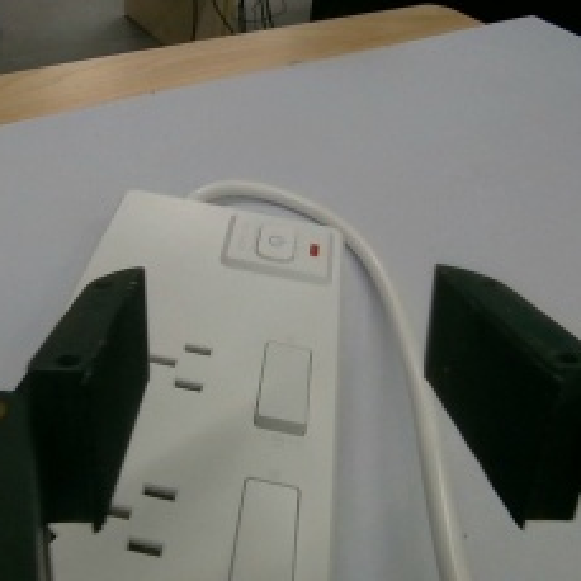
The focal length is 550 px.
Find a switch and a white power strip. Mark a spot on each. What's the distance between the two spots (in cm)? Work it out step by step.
Switch: at (280, 414), depth: about 14.9 cm
White power strip: at (221, 506), depth: about 13.0 cm
Offset in the image plane: about 2.3 cm
Depth offset = 14.9 - 13.0 = 1.9 cm
Total distance = sqrt(offset in the image plane^2 + depth offset^2) = sqrt(2.3^2 + 1.9^2) = 3.0 cm
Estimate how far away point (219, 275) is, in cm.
18.4
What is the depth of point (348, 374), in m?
0.193
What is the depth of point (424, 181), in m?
0.286
